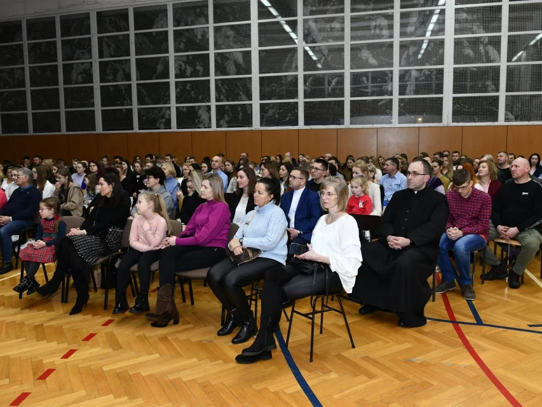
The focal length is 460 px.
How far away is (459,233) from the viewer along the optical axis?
494cm

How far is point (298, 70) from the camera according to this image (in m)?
15.5

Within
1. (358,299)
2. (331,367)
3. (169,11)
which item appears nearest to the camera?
(331,367)

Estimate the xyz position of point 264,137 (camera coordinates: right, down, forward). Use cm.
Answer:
(-22, -232, 1617)

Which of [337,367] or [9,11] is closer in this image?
[337,367]

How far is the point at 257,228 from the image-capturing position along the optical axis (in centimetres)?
417

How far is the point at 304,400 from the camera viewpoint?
9.78 feet

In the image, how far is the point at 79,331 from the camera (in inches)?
168

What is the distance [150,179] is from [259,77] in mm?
10824

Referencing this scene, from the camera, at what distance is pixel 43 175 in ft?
23.8

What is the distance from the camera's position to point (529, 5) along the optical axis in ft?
44.5

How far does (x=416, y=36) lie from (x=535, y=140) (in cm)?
485

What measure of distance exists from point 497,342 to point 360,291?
1199mm

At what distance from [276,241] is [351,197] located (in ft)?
6.72

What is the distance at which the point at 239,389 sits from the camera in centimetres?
314

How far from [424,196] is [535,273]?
2477 millimetres

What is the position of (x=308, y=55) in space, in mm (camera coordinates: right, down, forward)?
(1247, -4905, 15355)

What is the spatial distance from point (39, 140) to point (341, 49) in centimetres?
1219

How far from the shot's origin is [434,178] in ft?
21.7

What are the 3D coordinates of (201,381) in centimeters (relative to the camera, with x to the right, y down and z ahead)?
(-49, 125, 327)

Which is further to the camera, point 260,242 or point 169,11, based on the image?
point 169,11

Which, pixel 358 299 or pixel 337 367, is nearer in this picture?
pixel 337 367

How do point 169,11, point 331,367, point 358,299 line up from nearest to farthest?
point 331,367 < point 358,299 < point 169,11
